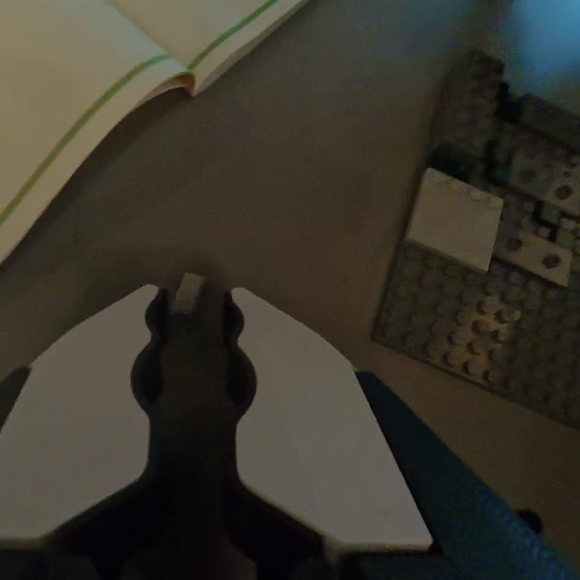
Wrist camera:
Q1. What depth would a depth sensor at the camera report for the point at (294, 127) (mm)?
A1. The camera sees the point at (294, 127) at a depth of 188 mm.

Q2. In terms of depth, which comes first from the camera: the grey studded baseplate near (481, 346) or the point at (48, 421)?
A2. Between the grey studded baseplate near (481, 346) and the point at (48, 421), the one more in the foreground is the point at (48, 421).

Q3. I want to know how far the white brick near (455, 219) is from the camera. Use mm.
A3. Looking through the camera, the white brick near (455, 219) is about 194 mm away.

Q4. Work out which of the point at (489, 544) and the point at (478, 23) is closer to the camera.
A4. Comparing the point at (489, 544) and the point at (478, 23), the smaller distance from the camera belongs to the point at (489, 544).

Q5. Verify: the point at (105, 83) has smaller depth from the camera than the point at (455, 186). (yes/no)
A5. yes

